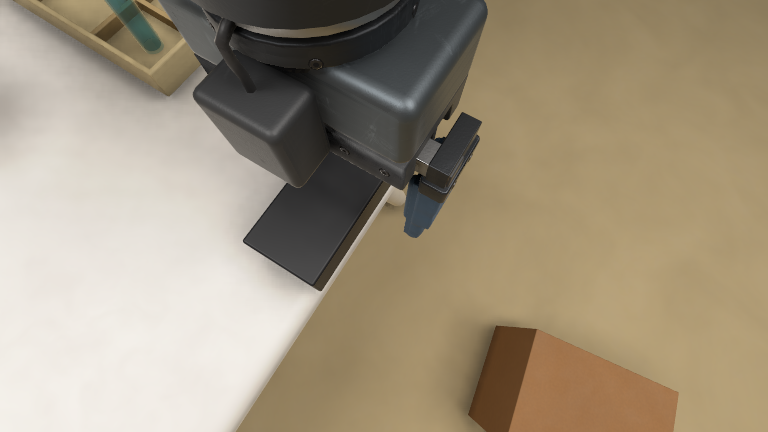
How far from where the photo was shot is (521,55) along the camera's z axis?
1306 mm

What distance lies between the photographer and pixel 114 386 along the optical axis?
233 millimetres

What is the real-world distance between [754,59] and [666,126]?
0.59 m

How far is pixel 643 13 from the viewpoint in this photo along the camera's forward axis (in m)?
1.42

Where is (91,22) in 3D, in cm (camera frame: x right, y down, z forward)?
(-26.8, -17.7, 30.7)

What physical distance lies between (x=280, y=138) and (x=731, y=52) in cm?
208.4

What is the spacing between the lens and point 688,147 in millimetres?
1249

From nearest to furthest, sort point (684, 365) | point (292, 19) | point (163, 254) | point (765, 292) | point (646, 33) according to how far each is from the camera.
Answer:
point (292, 19) → point (163, 254) → point (684, 365) → point (765, 292) → point (646, 33)

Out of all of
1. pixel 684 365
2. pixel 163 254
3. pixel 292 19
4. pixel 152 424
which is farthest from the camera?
pixel 684 365

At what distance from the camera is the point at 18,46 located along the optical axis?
0.983 feet

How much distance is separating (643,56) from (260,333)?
1750 mm

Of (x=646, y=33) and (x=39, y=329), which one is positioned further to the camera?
(x=646, y=33)

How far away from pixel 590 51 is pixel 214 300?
63.63 inches

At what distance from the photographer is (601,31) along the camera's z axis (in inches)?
54.10

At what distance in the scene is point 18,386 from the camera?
22.8 centimetres

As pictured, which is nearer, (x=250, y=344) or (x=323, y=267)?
(x=323, y=267)

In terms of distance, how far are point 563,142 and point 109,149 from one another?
1.30 metres

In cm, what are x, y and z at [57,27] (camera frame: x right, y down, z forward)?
(-29.6, -17.1, 30.3)

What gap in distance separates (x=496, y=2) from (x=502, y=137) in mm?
621

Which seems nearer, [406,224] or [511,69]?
[406,224]

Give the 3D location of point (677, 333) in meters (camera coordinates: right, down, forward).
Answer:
(0.920, 0.368, 1.049)

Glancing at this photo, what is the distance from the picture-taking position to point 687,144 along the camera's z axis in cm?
125.3

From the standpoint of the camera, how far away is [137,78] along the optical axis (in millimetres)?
300
